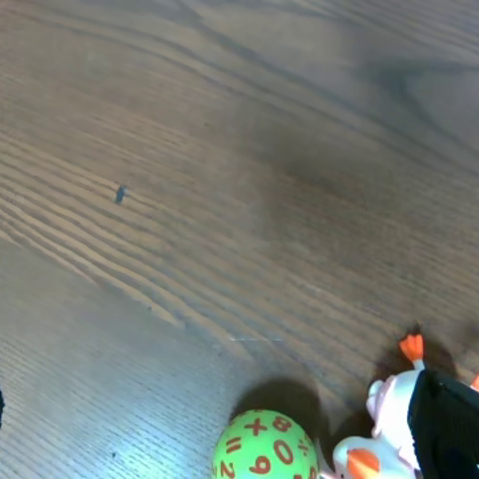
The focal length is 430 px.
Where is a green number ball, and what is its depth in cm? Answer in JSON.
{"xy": [268, 450], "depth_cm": 25.1}
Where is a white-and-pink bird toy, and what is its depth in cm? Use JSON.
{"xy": [387, 419], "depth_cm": 26.2}
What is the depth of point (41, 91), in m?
0.39
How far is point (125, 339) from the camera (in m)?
0.33
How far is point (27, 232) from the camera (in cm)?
36.1
